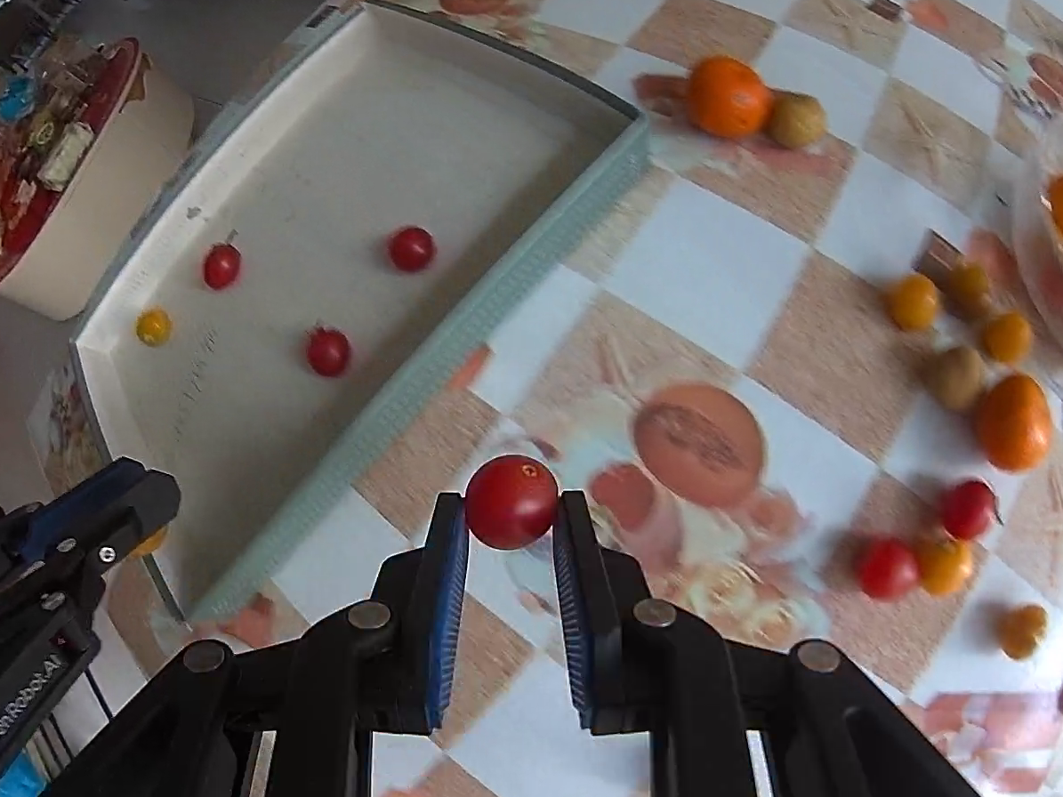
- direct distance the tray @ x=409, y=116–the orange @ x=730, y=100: 6.5 in
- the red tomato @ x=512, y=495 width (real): 0.8 in
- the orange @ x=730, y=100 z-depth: 7.6 in
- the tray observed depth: 10.5 in
